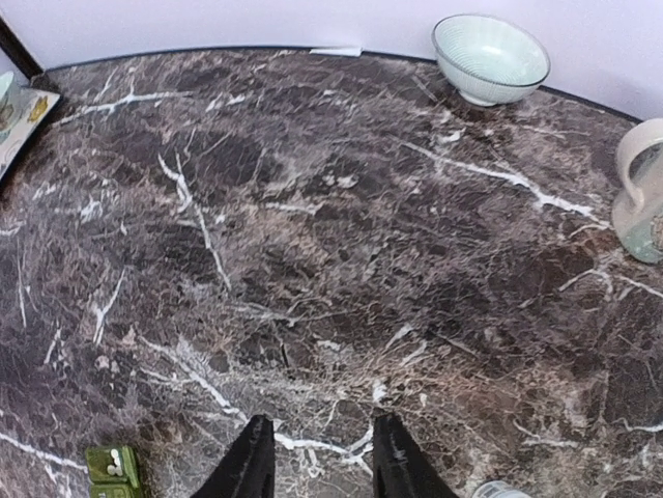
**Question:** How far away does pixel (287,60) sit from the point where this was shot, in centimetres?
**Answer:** Depth: 35.9 centimeters.

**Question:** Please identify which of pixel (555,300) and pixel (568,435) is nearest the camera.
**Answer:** Pixel (568,435) is closest.

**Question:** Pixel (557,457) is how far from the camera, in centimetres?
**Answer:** Estimated at 18.5 centimeters.

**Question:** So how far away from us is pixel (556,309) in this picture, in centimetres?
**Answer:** I'd say 22.6 centimeters.

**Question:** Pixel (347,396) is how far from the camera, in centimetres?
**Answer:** Pixel (347,396) sits about 22.4 centimeters away.

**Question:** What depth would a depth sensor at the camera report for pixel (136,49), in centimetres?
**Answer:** Depth: 43.3 centimeters.

